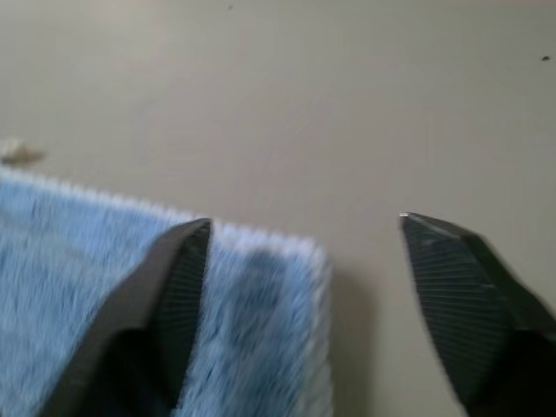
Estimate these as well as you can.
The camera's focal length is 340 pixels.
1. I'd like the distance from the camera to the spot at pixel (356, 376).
I'd estimate 9.4 centimeters.
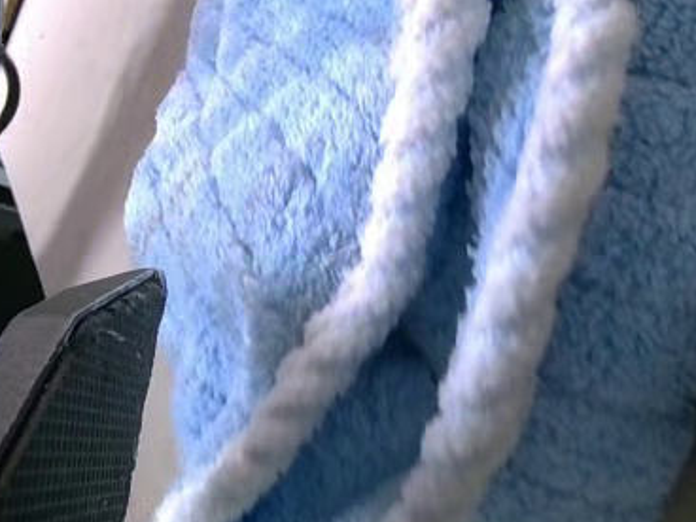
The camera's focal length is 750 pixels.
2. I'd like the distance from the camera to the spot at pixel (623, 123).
I'd estimate 7.4 centimeters.
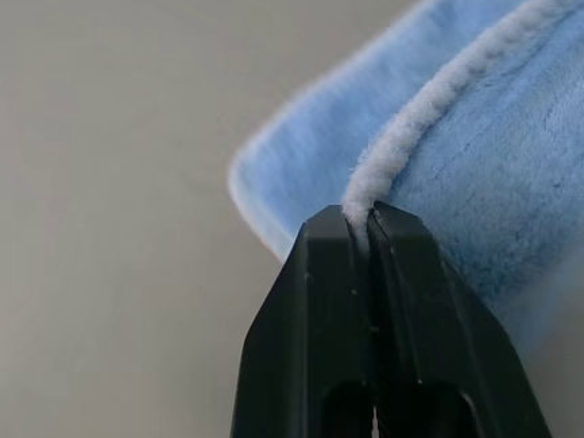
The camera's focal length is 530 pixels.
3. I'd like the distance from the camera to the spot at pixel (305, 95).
I'd estimate 13.6 centimeters.
